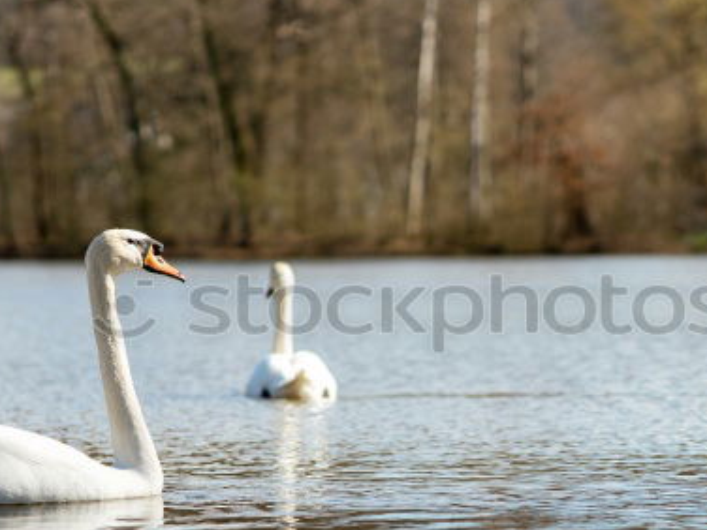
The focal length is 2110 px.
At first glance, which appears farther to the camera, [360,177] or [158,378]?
[360,177]

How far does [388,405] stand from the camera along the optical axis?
18.3m

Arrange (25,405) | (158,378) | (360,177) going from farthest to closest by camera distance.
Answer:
(360,177) → (158,378) → (25,405)

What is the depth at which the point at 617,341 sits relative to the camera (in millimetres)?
26823

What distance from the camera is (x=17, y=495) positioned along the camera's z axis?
11.2 meters

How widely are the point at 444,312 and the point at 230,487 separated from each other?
2262 cm

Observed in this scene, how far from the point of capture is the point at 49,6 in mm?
76381

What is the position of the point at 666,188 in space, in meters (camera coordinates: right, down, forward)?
(10.95, -2.66, 73.49)

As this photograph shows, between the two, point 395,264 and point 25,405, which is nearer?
point 25,405

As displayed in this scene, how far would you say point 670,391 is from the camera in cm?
1895

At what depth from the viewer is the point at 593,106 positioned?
78.4 m

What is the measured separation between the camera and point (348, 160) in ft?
250

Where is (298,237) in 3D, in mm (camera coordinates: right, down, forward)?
(-1850, -908, 70556)

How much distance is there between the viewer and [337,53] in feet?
250

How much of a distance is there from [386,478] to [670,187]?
6170 centimetres

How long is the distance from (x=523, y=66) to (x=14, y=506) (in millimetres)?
67112

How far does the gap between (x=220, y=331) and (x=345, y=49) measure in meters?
46.2

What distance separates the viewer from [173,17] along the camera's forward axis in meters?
72.2

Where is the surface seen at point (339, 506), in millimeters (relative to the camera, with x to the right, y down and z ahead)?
(-78, 1344, 11697)

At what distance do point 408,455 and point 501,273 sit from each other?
128 ft

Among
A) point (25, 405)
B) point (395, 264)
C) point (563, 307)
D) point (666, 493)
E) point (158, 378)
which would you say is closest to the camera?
point (666, 493)

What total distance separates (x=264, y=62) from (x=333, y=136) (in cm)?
403

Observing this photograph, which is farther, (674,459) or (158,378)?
(158,378)
